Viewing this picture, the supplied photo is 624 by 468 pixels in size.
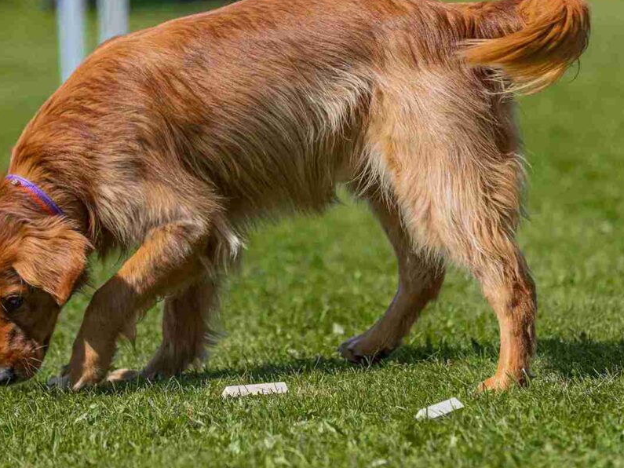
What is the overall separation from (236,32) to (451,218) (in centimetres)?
129

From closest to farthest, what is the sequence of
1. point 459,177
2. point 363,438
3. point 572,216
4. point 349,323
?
point 363,438
point 459,177
point 349,323
point 572,216

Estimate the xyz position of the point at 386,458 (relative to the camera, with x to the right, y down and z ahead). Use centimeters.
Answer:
(25, 75, 405)

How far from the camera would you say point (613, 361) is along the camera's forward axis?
5.45 m

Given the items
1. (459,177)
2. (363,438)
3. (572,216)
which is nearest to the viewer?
(363,438)

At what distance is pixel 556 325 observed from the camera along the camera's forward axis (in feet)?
20.9

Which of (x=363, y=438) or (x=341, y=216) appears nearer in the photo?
(x=363, y=438)

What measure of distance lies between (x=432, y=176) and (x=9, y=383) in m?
2.11

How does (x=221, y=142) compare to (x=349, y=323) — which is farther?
(x=349, y=323)

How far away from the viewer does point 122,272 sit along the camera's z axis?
17.6ft

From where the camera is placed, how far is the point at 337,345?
642 centimetres

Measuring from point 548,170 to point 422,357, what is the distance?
20.3 ft

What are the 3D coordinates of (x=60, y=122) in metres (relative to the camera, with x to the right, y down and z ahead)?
(-1.13, -0.50, 5.38)

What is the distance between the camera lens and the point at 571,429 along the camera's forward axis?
4.21 m

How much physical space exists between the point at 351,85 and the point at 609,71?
46.9 ft

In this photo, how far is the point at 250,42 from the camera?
17.8 ft

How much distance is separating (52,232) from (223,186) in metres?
0.84

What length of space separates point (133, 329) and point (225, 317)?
1.77 meters

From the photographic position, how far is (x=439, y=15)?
213 inches

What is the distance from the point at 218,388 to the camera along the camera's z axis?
5.41 meters

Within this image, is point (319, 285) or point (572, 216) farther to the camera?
point (572, 216)

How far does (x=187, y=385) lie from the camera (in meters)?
5.57

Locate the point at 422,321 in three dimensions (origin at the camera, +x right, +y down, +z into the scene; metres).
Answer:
(0.62, 0.49, 6.73)
